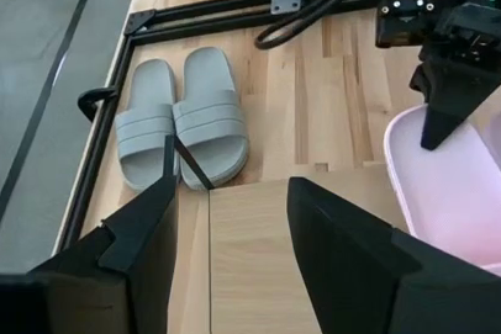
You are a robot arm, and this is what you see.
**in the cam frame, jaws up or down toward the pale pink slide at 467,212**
Direction: down.

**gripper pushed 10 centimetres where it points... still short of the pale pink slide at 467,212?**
yes

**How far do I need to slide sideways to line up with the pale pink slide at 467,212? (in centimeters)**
Roughly 21 centimetres to the right for the pale pink slide at 467,212.

